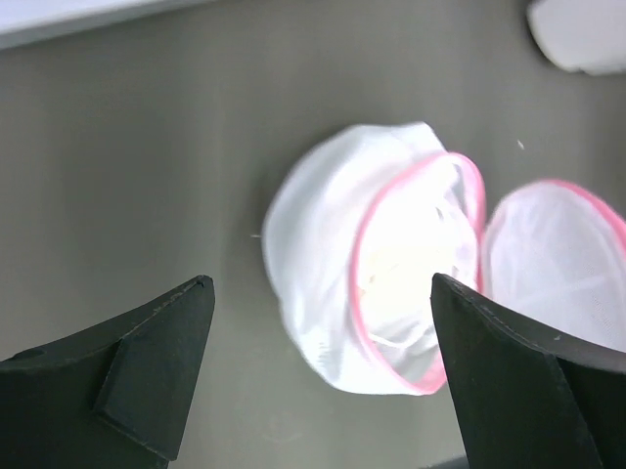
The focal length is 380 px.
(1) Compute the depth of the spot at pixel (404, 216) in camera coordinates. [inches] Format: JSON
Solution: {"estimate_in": 10.4}
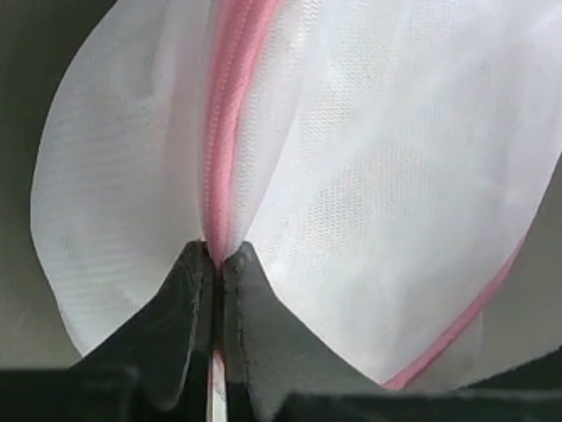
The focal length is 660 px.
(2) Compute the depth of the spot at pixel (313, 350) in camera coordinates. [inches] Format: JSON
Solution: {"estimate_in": 3.5}
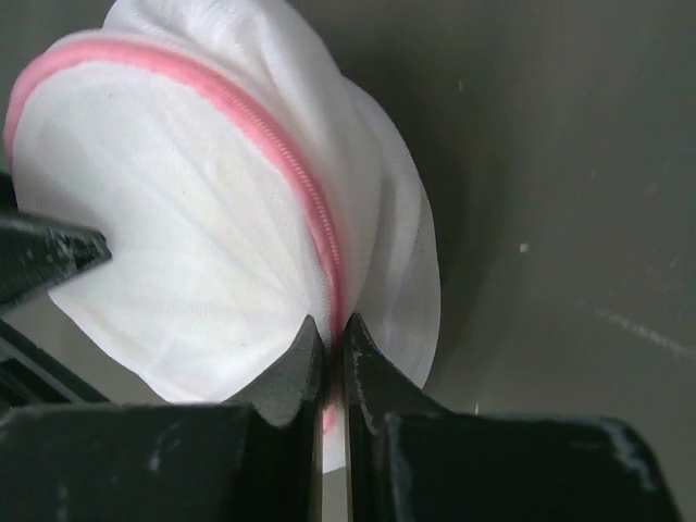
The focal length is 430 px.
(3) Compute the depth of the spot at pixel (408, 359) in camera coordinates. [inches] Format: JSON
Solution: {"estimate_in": 6.5}
